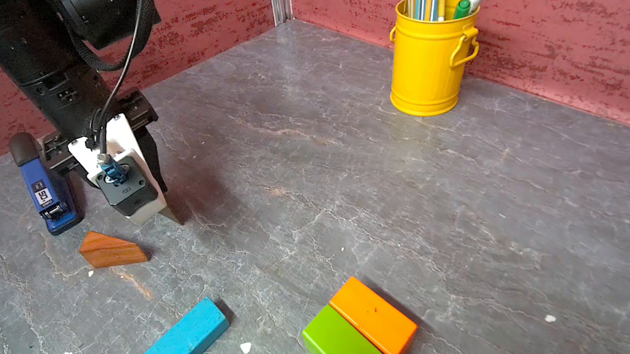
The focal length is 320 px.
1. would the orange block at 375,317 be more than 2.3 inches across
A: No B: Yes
A
